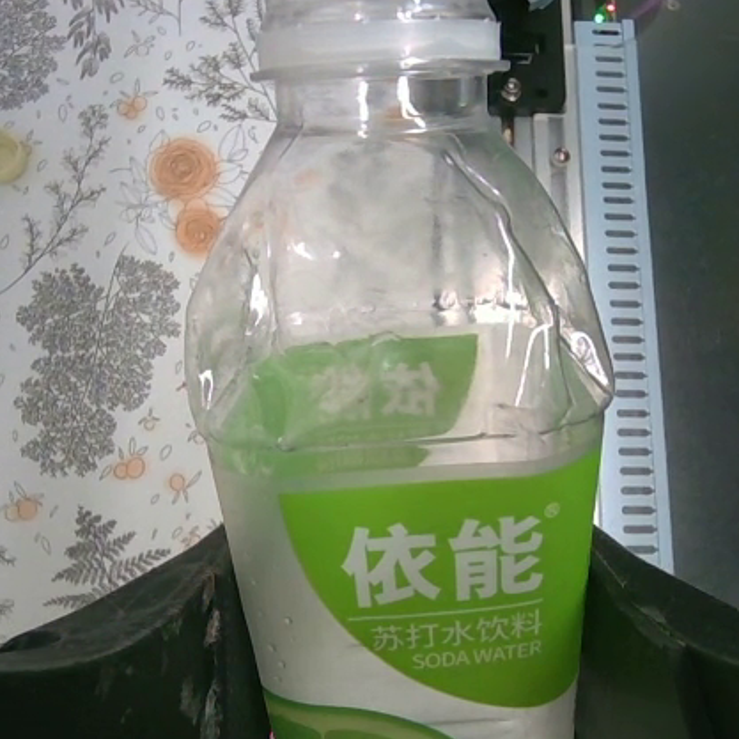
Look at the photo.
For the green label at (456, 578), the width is 4 cm.
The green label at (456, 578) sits 9 cm from the camera.
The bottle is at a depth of 8 cm.
